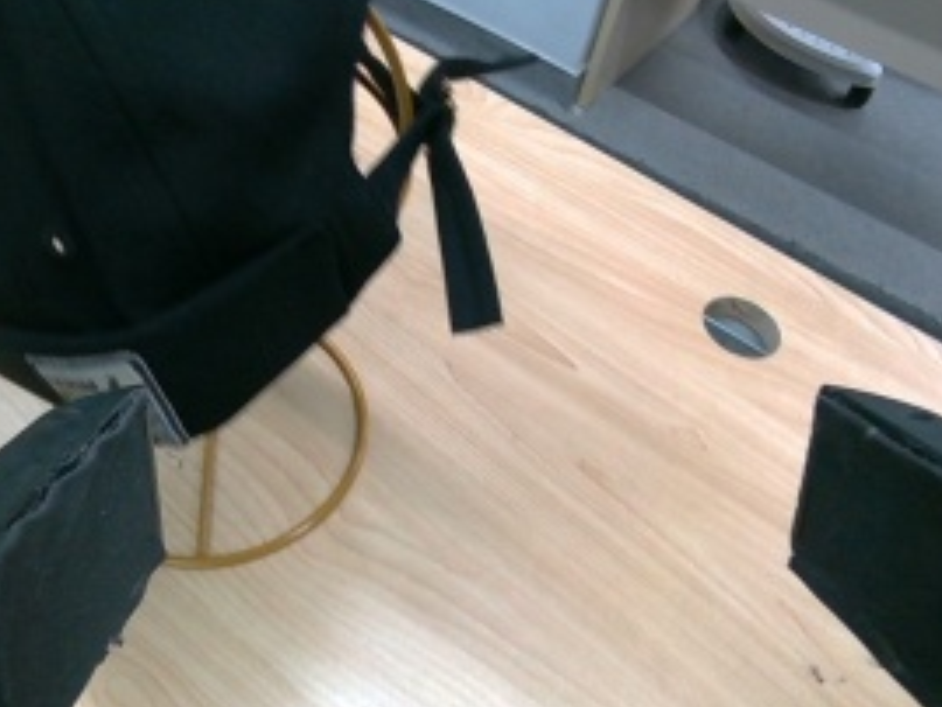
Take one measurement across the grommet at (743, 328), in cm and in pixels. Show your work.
Real size: about 4.8 cm
Endpoints: (704, 309), (776, 345)
Apparent size = sqrt((776 - 704)^2 + (345 - 309)^2) = 80 px
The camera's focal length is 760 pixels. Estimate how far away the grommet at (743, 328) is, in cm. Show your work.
Depth = focal length * real size / apparent size = 760 * 4.8 / 80 = 45.6 cm
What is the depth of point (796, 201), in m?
1.535
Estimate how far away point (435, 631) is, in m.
0.340
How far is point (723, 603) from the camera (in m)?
0.363
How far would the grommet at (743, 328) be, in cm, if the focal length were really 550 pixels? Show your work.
Depth = focal length * real size / apparent size = 550 * 4.8 / 80 = 33.0 cm
